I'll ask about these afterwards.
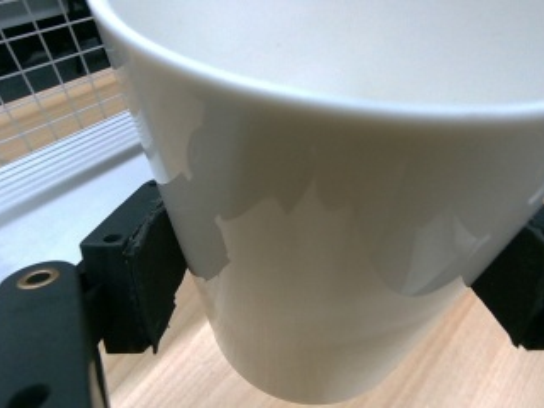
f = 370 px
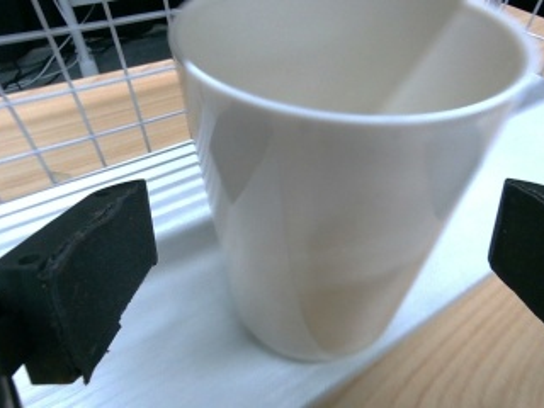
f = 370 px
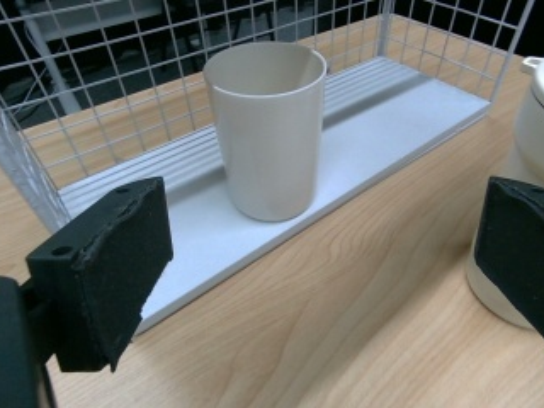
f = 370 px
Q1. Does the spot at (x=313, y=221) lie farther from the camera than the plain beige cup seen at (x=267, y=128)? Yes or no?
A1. yes

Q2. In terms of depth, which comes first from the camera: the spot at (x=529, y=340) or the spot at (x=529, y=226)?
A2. the spot at (x=529, y=226)

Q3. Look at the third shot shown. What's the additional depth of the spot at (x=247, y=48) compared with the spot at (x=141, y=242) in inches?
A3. 6.0 inches

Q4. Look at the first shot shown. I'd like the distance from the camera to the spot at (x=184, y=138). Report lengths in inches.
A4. 1.9 inches

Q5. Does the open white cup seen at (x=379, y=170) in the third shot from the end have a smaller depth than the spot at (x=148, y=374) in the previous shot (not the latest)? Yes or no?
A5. yes

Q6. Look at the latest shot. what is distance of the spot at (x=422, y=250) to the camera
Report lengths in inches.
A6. 10.2 inches

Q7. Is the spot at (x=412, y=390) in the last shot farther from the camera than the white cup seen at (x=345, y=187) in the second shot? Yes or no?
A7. yes

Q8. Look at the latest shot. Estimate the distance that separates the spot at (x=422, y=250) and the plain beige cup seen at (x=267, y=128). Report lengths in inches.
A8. 5.7 inches

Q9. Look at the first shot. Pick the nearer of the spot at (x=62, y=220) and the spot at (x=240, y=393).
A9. the spot at (x=240, y=393)

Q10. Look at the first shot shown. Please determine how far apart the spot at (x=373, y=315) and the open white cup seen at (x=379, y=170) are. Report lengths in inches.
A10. 1.4 inches

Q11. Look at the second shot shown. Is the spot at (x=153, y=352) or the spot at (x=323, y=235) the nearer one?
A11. the spot at (x=323, y=235)

